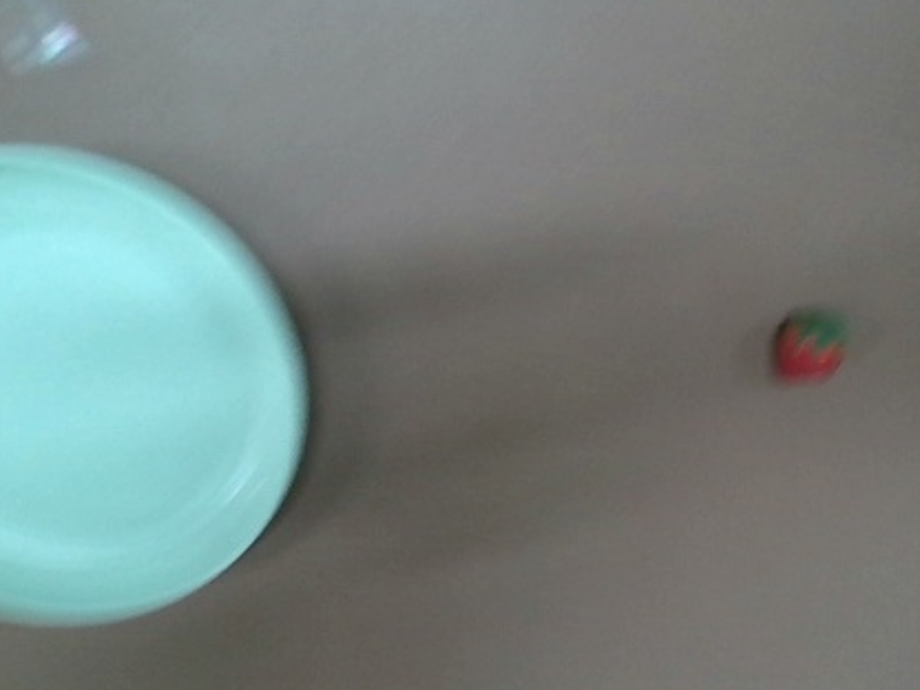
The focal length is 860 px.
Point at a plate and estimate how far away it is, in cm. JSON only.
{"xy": [36, 374], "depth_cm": 36.3}
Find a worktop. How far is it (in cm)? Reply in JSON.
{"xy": [688, 118], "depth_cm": 37.5}
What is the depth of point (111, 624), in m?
0.410
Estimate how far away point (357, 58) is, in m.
0.348
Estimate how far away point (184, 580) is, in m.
0.385
